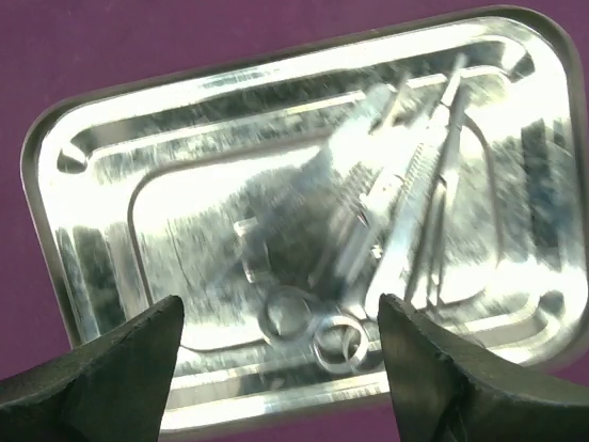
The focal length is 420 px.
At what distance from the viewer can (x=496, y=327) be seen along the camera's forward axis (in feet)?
0.65

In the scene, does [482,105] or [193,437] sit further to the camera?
[193,437]

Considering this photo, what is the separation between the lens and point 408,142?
0.622ft

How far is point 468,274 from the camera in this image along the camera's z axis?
0.20 meters

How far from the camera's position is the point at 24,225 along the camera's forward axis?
20.2 cm

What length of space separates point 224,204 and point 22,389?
13.1 centimetres

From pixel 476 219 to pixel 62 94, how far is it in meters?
0.20

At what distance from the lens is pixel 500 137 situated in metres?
0.19

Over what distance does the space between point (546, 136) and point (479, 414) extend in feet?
0.54

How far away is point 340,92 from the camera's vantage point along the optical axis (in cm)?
18.9

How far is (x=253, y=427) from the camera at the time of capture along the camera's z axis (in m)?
0.21

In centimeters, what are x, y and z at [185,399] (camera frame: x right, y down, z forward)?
(-5.5, 9.0, 20.8)

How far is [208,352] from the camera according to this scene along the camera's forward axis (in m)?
0.20

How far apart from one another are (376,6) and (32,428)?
0.19 metres

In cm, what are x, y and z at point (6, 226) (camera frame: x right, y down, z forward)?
(-13.9, 0.3, 20.2)

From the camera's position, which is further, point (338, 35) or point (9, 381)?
point (338, 35)

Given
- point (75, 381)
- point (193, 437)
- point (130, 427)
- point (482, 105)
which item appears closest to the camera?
point (75, 381)

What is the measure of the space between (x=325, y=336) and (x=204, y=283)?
0.210ft

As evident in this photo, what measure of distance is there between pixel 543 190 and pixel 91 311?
0.736ft

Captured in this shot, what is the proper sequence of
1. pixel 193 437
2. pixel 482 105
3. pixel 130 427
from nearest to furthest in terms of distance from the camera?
pixel 130 427
pixel 482 105
pixel 193 437

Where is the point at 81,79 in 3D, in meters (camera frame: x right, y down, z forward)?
(-0.098, -0.065, 0.193)

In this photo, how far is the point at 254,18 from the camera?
18.8cm
